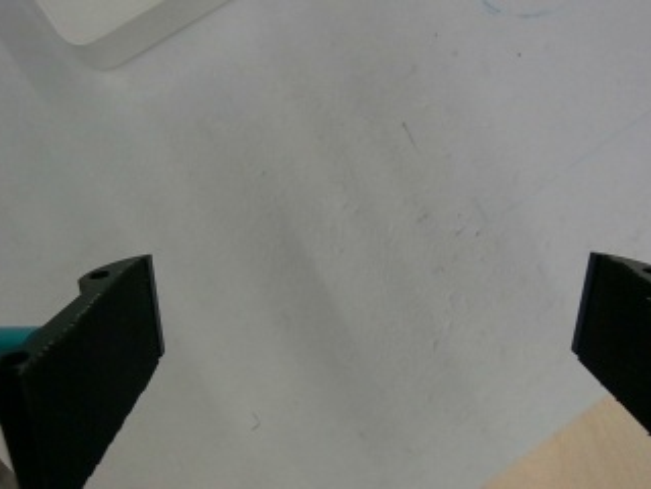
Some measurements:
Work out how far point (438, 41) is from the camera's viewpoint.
8.1 inches
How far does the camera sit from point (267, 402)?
8.2 inches
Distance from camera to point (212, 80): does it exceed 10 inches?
nope
